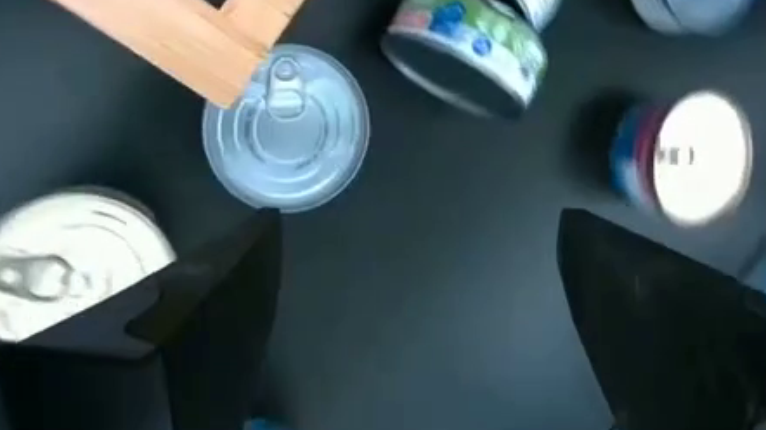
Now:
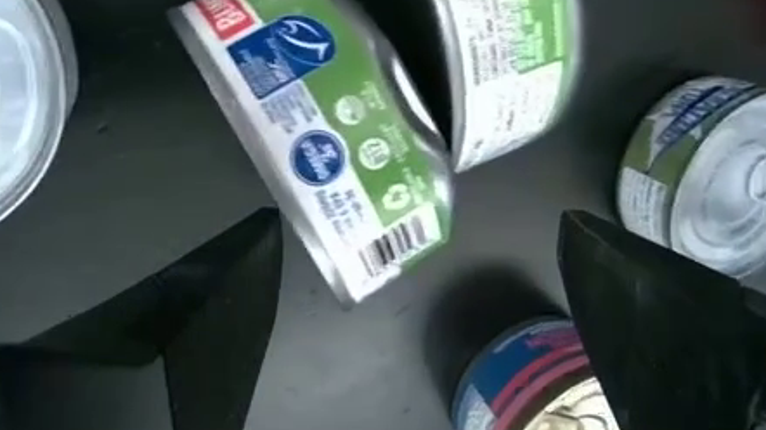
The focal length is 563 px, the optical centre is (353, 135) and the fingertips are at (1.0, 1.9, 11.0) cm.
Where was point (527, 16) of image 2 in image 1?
out of view
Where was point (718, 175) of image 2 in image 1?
out of view
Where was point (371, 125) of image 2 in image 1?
[492, 26]
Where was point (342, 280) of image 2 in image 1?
[514, 89]
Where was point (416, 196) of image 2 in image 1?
[525, 43]
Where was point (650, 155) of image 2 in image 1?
out of view
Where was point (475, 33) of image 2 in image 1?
out of view
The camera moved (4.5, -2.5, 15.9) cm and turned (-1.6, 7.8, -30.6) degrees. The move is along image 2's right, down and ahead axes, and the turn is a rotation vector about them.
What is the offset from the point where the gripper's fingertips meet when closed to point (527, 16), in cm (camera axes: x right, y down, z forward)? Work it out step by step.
Match in image 1: out of view, so can't triangulate
Depth ~ 10.6 cm
Right of the camera = (x - centre x) * depth / focal length = (527 - 353) * 10.6 / 563 = 3.3 cm
Down from the camera = (y - centre y) * depth / focal length = (16 - 135) * 10.6 / 563 = -2.2 cm
Offset = (right, down, depth) - fingertips = (3.3, -2.2, 10.6) - (1.0, 1.9, 11.0) = (2.3, -4.1, -0.4) cm
If I closed now, would that point be between the fingertips? no
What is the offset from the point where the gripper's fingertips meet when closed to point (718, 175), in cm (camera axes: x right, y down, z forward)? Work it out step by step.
Match in image 1: out of view, so can't triangulate
Depth ~ 21.9 cm
Right of the camera ~ 14.4 cm
Down from the camera ~ 1.6 cm
Offset = (right, down, depth) - fingertips = (14.4, 1.6, 21.9) - (1.0, 1.9, 11.0) = (13.4, -0.3, 10.9) cm
If I closed now, would that point be between the fingertips? no
